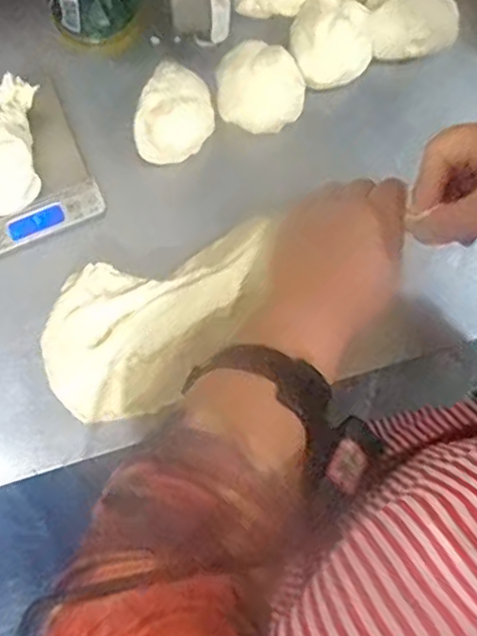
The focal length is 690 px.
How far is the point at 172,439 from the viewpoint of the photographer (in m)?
0.342

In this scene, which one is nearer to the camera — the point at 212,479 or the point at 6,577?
the point at 212,479

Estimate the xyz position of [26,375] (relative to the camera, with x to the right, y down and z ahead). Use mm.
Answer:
(-155, 41, 498)

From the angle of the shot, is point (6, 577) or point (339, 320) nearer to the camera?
point (339, 320)

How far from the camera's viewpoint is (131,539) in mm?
307

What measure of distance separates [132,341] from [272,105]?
0.205m

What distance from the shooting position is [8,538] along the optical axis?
0.866m

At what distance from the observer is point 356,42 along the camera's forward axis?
0.528 metres

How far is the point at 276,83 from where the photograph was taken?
1.646 ft

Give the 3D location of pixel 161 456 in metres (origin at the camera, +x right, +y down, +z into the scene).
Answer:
(-0.037, 0.065, 0.335)

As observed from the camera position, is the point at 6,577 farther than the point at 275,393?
Yes

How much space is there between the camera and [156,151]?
49.8cm

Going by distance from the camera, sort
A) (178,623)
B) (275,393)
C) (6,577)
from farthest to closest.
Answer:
(6,577) > (275,393) > (178,623)

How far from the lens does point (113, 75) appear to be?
0.533 meters

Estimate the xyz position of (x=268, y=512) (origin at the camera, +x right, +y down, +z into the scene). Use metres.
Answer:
(0.013, 0.089, 0.331)

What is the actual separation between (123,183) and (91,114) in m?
0.060

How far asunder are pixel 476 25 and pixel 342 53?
12.4 cm

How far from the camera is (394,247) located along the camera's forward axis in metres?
0.436

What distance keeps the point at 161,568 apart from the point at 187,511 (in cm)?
2.7

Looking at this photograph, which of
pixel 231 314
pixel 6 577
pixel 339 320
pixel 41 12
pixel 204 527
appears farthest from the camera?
pixel 6 577

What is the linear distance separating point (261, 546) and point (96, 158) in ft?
1.053

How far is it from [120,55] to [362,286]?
0.915 ft

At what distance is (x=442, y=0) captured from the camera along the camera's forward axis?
1.752ft
